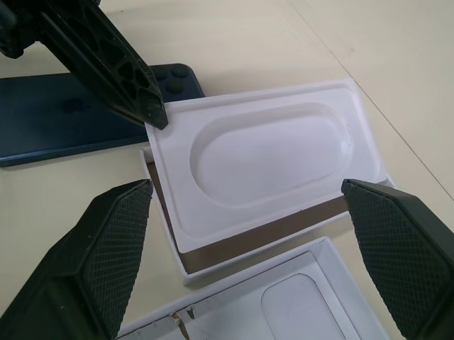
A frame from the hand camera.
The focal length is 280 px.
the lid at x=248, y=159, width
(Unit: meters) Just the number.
0.077

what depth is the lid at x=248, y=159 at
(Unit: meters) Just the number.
0.168

